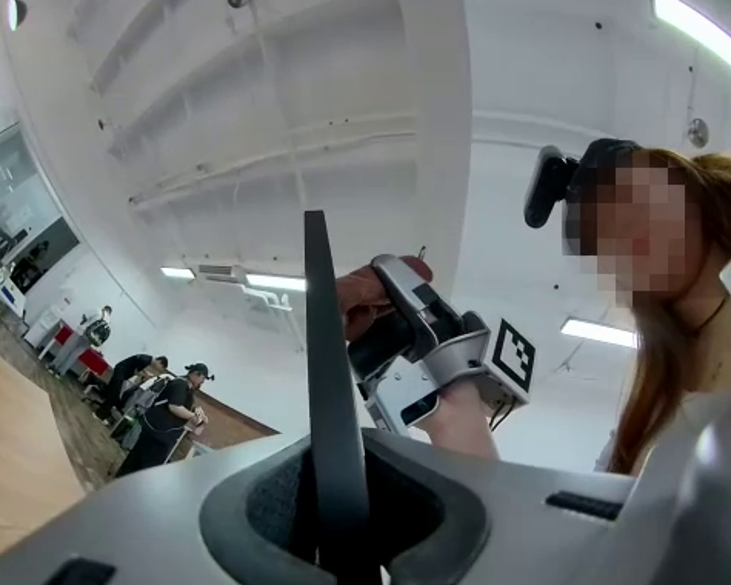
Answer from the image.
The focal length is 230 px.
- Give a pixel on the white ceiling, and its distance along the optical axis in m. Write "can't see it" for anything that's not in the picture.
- (308, 111), 2.0 m
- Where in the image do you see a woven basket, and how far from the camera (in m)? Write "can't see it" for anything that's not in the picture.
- can't see it
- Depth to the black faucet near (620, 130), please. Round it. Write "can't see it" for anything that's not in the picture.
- can't see it
